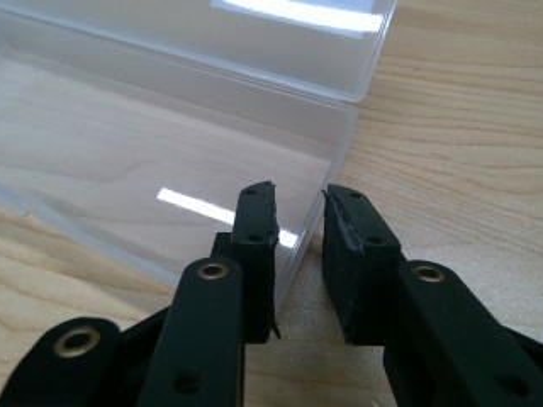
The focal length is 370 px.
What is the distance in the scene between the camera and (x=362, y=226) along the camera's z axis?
0.253 ft

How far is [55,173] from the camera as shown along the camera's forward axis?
0.444 feet

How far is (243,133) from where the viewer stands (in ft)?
0.455

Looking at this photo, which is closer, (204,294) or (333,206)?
(204,294)

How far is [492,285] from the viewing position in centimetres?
10.5

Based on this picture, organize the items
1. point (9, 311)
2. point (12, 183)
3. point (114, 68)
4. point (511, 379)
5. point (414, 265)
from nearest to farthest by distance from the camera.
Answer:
point (511, 379) → point (414, 265) → point (9, 311) → point (12, 183) → point (114, 68)

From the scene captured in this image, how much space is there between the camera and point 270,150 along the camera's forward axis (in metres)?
0.134

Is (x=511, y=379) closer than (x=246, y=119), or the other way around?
(x=511, y=379)

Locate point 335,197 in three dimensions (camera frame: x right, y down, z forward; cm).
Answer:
(1.6, -0.1, 9.0)

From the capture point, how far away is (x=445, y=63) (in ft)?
0.489

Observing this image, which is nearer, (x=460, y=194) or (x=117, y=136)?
(x=460, y=194)

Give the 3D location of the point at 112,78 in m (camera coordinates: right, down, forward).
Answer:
(-0.068, -0.054, 0.158)

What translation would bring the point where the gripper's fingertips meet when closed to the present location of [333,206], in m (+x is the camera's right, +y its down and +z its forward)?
(0.007, -0.006, -0.024)

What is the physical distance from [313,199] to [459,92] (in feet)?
0.267

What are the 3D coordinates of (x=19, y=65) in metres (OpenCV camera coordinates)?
(-0.116, -0.064, 0.167)

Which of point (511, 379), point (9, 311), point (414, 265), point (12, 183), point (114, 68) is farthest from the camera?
point (114, 68)

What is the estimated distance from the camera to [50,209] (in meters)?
0.128

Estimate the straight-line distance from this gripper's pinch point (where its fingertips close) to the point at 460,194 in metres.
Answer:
0.055

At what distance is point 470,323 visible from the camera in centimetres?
5.8

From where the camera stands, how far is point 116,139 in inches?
5.57

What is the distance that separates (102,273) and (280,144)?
0.072 m

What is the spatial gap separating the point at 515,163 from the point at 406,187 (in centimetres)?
3.8

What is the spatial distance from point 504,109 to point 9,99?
0.201m

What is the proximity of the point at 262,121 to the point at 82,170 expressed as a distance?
0.069 m

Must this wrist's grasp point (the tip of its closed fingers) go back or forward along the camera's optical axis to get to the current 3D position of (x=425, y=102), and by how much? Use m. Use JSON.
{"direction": "forward", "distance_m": 0.028}

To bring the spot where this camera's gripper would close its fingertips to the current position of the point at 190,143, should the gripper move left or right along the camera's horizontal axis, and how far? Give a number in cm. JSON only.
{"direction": "left", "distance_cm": 3.8}
